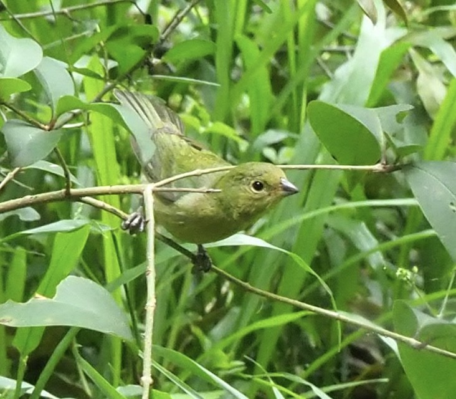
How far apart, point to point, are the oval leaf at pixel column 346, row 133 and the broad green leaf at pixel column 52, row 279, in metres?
0.150 metres
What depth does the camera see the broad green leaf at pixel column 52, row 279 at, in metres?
0.511 metres
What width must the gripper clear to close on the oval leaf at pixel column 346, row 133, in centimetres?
2.1 centimetres
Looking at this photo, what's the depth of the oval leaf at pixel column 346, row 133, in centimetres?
44.4 centimetres
